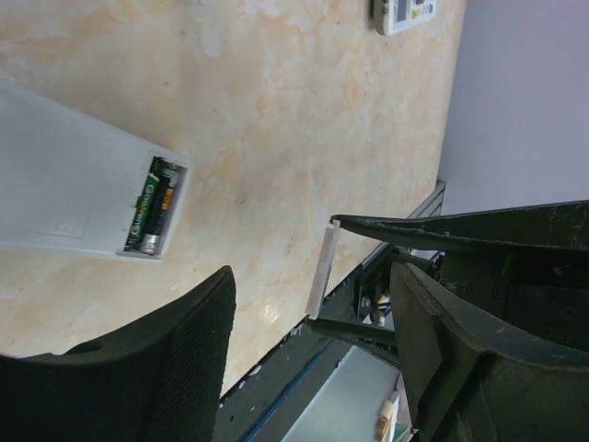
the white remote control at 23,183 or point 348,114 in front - The white remote control at 23,183
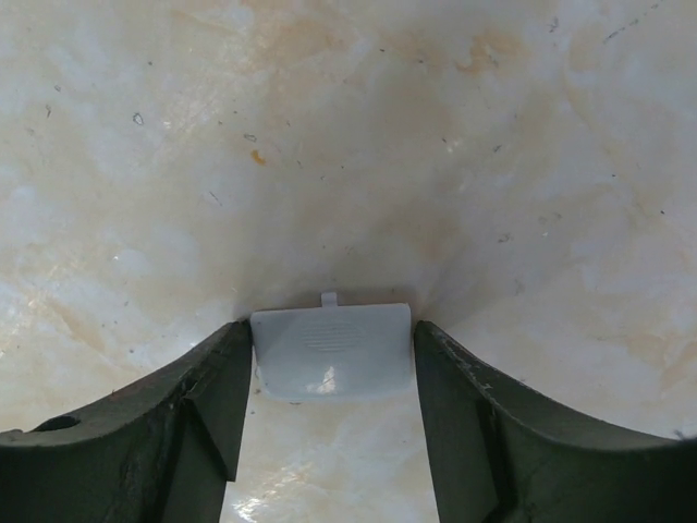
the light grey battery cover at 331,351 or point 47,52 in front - Point 47,52
